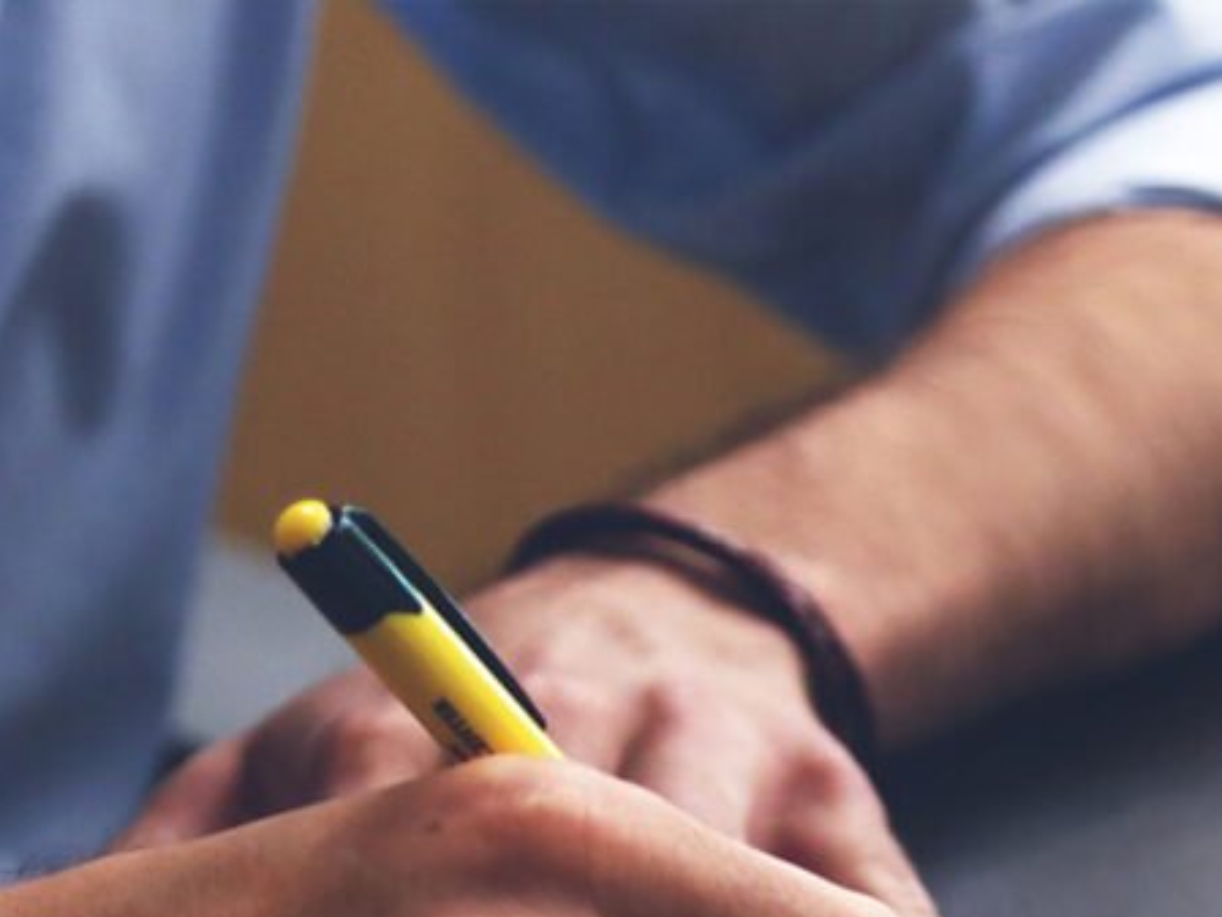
Question: Judging by the image, how wide do you think the yellow pen is in m?
Answer: 0.013

Question: Which of the black bracelet at (728, 586) or the yellow pen is the shorter distance from the camera?
Answer: yellow pen

Question: How far is the black bracelet at (728, 586) away from the yellow pen at (406, 629) in m?
Answer: 0.203

